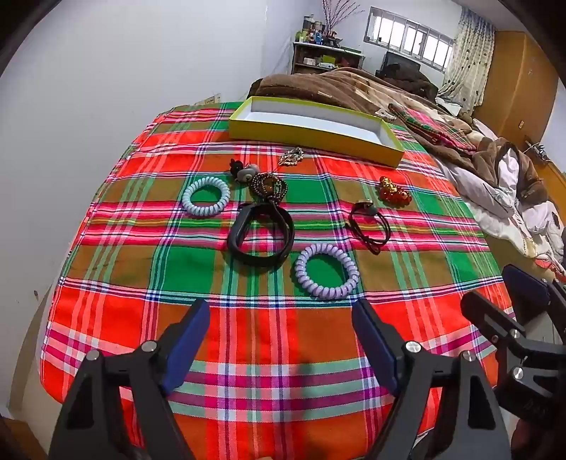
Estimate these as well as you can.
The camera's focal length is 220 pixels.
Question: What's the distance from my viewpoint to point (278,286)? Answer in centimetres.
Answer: approx. 16.8 centimetres

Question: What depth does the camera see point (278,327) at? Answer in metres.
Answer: approx. 0.147 metres

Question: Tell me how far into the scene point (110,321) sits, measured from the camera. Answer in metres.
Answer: approx. 0.131 metres

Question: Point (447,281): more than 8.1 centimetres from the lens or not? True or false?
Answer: true

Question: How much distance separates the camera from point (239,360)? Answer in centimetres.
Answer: approx. 13.1 centimetres

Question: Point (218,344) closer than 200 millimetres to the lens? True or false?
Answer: true

